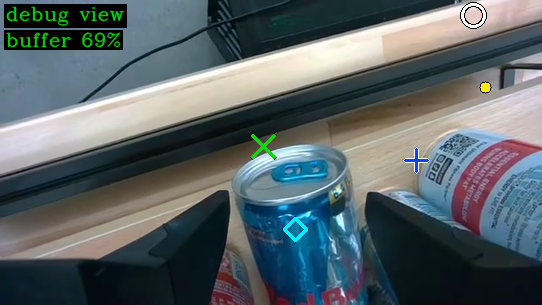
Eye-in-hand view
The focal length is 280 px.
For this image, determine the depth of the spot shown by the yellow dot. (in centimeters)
Around 20.0 cm

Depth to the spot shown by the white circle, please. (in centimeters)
Around 18.6 cm

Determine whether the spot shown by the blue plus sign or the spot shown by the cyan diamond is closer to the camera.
The spot shown by the cyan diamond

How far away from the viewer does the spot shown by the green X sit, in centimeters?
Around 17.7 cm

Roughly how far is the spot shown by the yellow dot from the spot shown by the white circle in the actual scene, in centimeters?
Around 5.2 cm

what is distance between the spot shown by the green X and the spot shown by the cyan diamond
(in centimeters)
Around 8.2 cm

